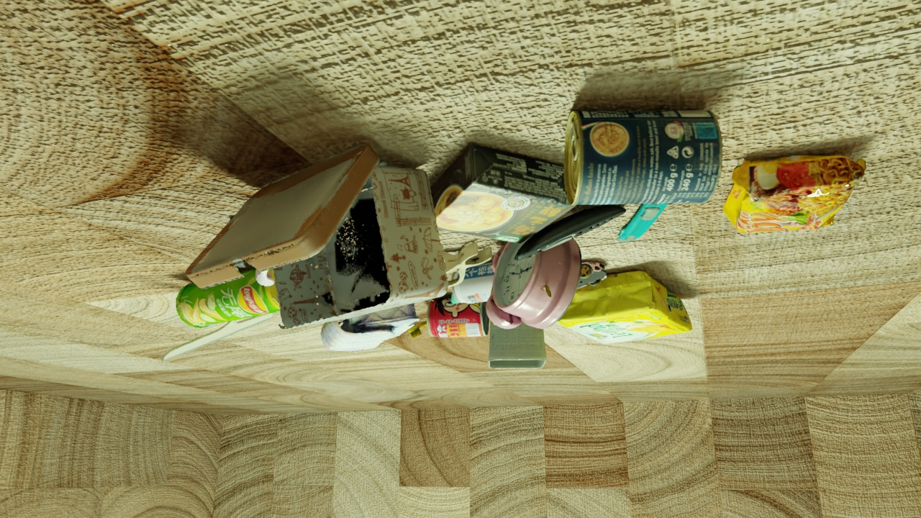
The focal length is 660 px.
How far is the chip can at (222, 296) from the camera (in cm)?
95.4
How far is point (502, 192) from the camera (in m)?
0.63
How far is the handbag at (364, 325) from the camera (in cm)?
107.2
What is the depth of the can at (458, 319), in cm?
109.2
